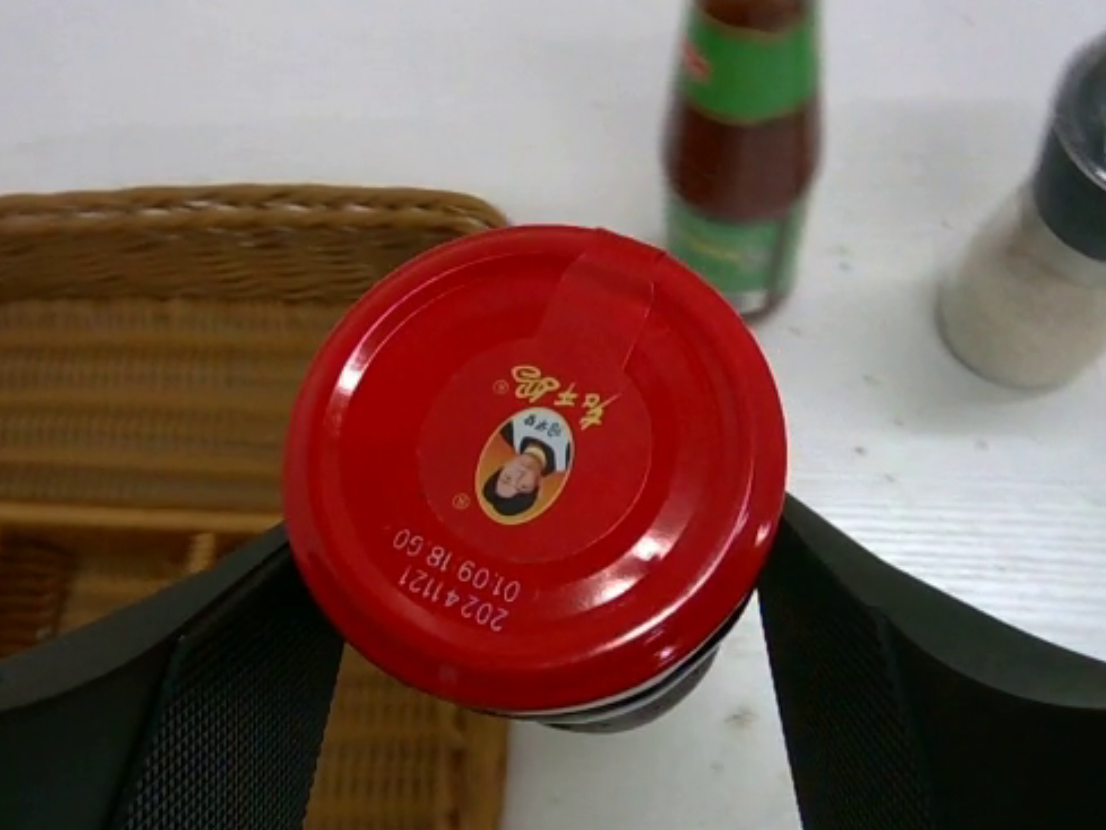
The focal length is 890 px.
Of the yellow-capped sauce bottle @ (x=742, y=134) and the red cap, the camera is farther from the yellow-capped sauce bottle.
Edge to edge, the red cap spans 0.064 meters.
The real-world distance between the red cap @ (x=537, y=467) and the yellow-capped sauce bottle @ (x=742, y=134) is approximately 0.170 meters.
